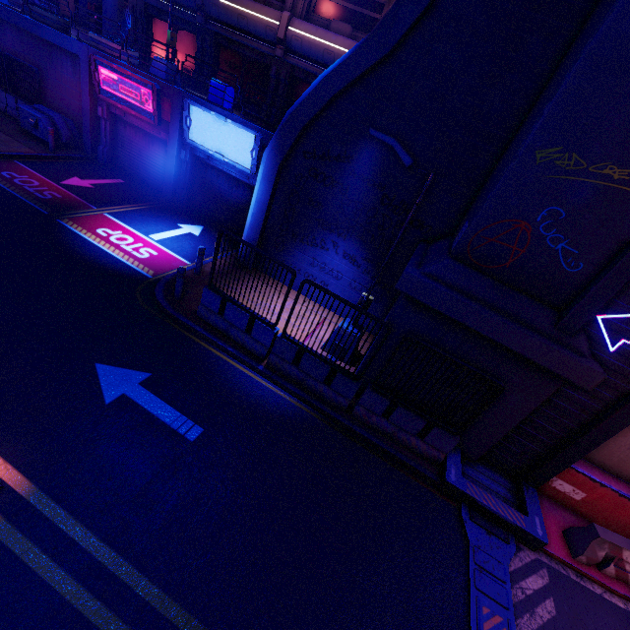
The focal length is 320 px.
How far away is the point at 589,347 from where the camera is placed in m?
6.52

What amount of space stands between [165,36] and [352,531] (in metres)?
26.2

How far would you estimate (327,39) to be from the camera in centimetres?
1467

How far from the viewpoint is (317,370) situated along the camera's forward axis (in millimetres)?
8258

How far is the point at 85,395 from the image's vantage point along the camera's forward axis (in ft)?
21.3

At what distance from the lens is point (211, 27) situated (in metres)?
16.7

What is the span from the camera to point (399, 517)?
680 centimetres

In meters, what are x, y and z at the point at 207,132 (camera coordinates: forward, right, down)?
(13.02, -4.45, -7.54)

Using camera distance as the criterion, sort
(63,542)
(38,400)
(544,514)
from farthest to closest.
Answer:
(544,514) > (38,400) > (63,542)

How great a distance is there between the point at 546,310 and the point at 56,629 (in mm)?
9585

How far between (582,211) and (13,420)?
11164 millimetres

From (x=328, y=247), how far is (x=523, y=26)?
7339mm

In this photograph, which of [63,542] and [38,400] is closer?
[63,542]

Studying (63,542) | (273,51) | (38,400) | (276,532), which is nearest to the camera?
(63,542)

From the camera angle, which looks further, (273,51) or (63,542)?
(273,51)

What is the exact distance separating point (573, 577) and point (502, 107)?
1131cm

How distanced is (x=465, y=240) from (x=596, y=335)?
10.9 feet

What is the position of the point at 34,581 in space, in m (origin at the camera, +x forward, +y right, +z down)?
(4.25, -3.78, 3.60)

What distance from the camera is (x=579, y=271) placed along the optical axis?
6309mm

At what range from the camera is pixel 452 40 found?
26.0ft

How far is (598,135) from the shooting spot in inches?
214

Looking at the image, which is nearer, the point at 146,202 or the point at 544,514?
the point at 544,514

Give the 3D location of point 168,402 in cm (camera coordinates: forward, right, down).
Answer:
(704, -327, 195)
